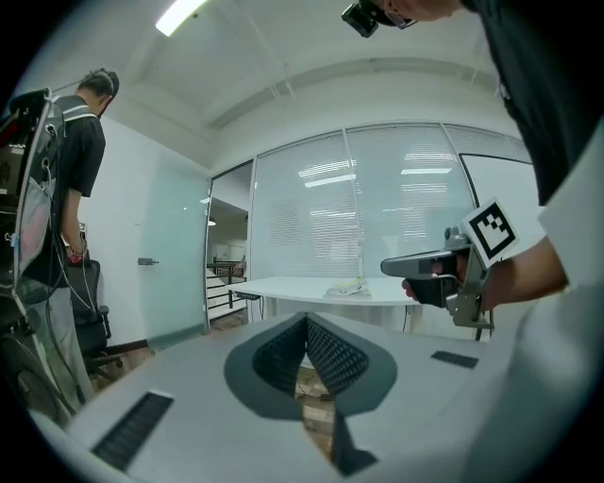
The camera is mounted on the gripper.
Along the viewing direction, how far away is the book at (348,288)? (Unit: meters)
about 0.61m
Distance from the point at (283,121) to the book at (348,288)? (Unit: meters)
about 2.05m
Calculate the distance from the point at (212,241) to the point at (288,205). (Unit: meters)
about 2.08m
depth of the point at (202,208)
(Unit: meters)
about 1.78m
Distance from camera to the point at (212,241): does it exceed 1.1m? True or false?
true
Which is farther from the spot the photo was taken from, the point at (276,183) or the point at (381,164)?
the point at (276,183)
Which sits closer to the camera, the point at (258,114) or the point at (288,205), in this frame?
the point at (288,205)
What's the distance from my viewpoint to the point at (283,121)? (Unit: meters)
about 1.52m
